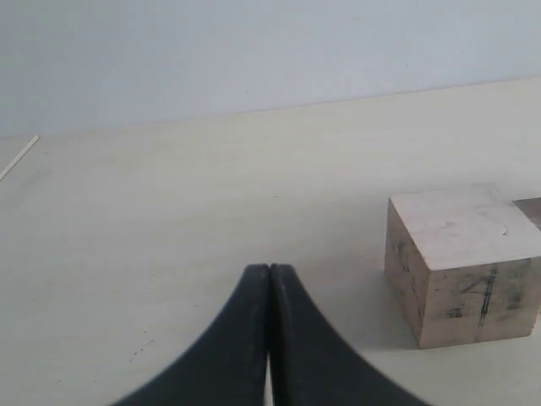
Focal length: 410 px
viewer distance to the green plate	no green plate visible
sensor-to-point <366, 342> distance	29.7 centimetres
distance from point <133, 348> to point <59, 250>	17.2 centimetres
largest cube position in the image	<461, 262>
